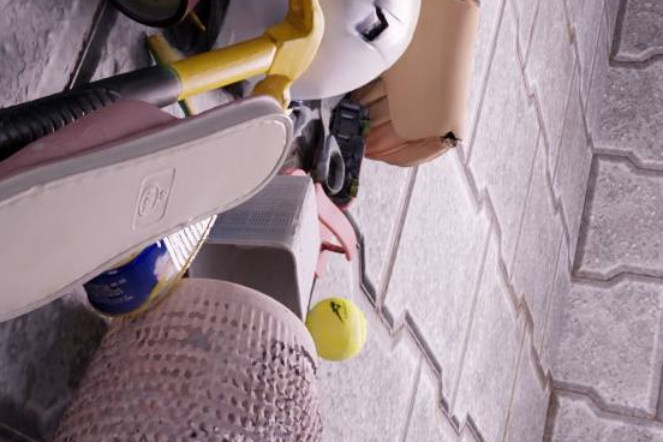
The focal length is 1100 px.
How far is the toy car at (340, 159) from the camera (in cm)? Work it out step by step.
Edge pixels: (351, 99), (332, 201)
Real span across the line of sight ~ 10.6 cm
Span in pixels = sqrt((351 - 332)**2 + (201 - 99)**2) = 104 px
Depth = focal length * real span / span in pixels = 1100 * 10.6 / 104 = 112.1 cm
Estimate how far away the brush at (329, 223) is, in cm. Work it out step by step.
Edge pixels: (287, 170), (319, 277)
Real span across the line of sight ~ 10.6 cm
Span in pixels = sqrt((319 - 287)**2 + (277 - 170)**2) = 112 px
Depth = focal length * real span / span in pixels = 1100 * 10.6 / 112 = 104.1 cm
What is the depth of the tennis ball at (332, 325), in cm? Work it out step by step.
Edge pixels: (336, 297), (336, 362)
Real span across the line of sight ~ 6.8 cm
Span in pixels = 362 - 297 = 65 px
Depth = focal length * real span / span in pixels = 1100 * 6.8 / 65 = 115.1 cm
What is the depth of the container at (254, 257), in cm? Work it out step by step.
Edge pixels: (306, 175), (258, 292)
Real span across the line of sight ~ 10.4 cm
Span in pixels = sqrt((306 - 258)**2 + (292 - 175)**2) = 126 px
Depth = focal length * real span / span in pixels = 1100 * 10.4 / 126 = 90.8 cm
